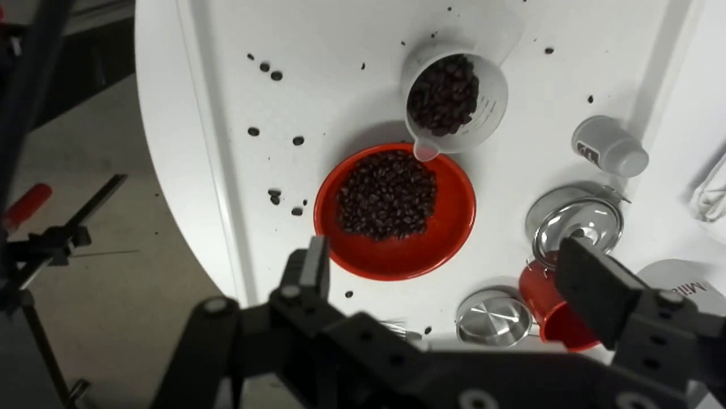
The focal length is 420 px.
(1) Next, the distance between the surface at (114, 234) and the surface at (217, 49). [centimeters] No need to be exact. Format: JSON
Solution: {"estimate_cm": 120}
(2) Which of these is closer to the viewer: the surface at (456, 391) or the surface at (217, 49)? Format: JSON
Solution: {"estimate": "surface at (456, 391)"}
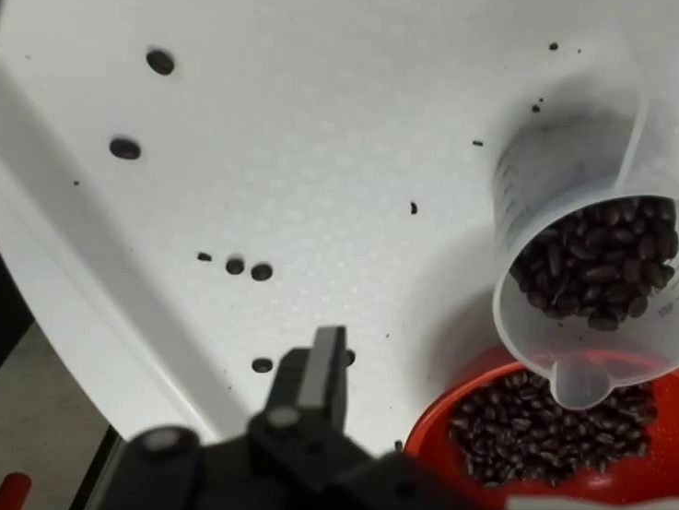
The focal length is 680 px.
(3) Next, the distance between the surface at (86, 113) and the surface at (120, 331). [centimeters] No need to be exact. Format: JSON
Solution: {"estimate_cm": 11}
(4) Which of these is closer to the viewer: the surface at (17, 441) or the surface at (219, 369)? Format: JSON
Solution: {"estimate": "surface at (219, 369)"}
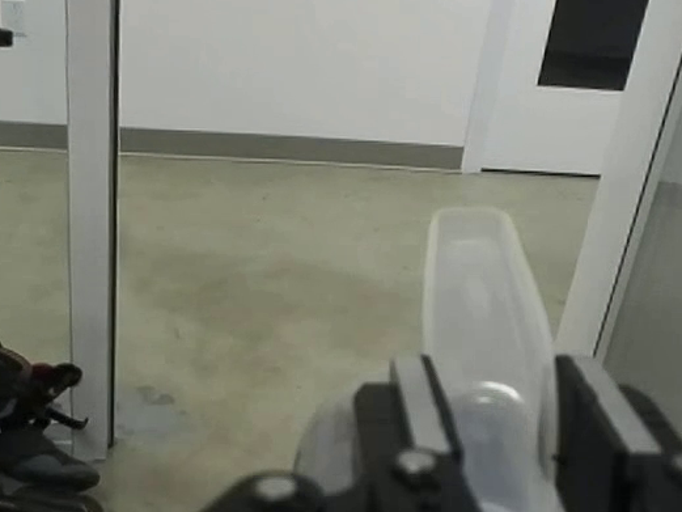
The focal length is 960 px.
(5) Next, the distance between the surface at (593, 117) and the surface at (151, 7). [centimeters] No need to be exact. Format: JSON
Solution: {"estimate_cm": 166}
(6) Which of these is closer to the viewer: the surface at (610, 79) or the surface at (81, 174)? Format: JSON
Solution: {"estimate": "surface at (81, 174)"}
